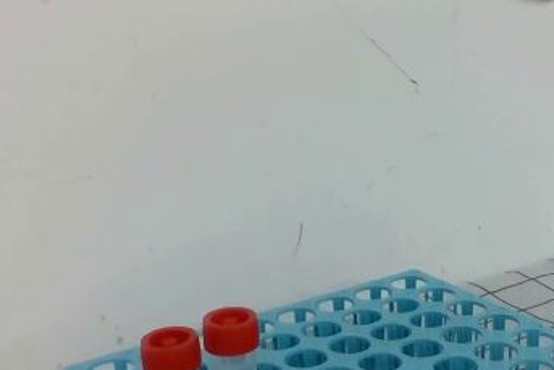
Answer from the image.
For grasp planning: is the width of the red cap at pixel (231,327) more than 40 mm? Yes or no?

no

Determine whether the red-capped test tube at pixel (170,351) must move left or right to become horizontally centred in the image.

right

Express, in the camera's frame, the shift needed to bring the red cap at pixel (231,327) to the location of the red-capped test tube at pixel (170,351): left/right, up/down, forward/back. Measure in mm. Count right and up and forward as positive.

-27, -11, -21

